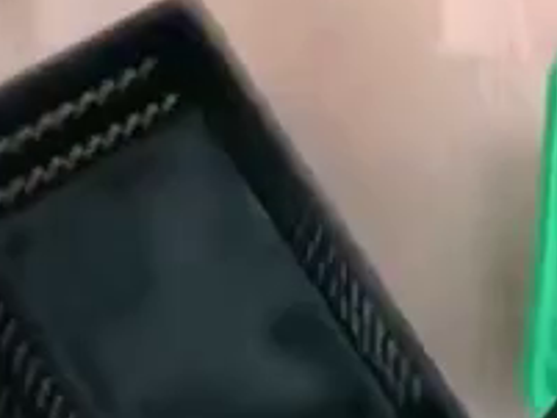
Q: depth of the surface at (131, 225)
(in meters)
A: 0.319 meters
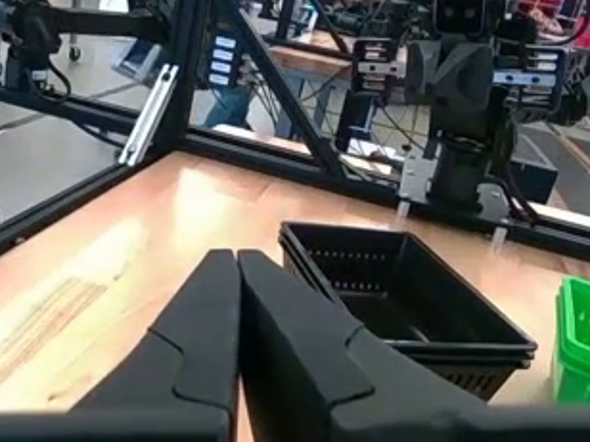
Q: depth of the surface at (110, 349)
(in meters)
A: 0.395 meters
